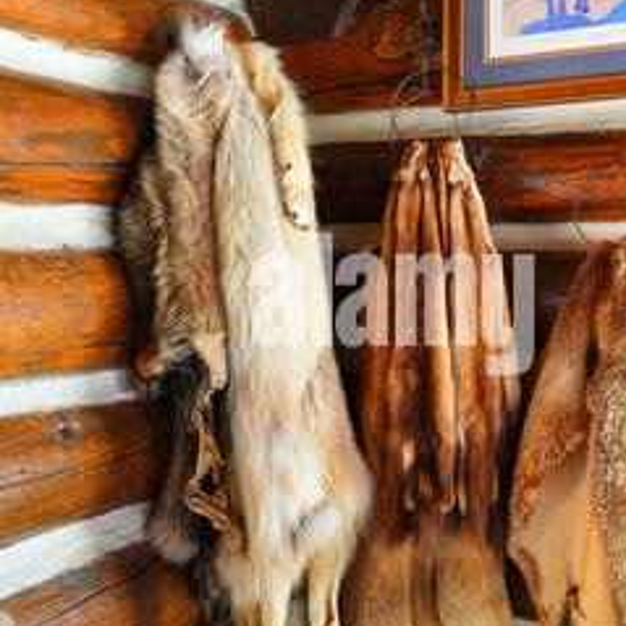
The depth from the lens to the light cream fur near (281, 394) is 1.4 m.
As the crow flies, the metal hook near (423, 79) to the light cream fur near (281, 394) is 0.6 m.
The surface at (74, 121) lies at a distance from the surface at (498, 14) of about 0.6 m.
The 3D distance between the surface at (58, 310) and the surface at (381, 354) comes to 0.4 m.
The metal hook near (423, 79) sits 1.7 m from the camera.
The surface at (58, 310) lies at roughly 1.4 m from the camera.
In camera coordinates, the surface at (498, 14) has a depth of 1.6 m.
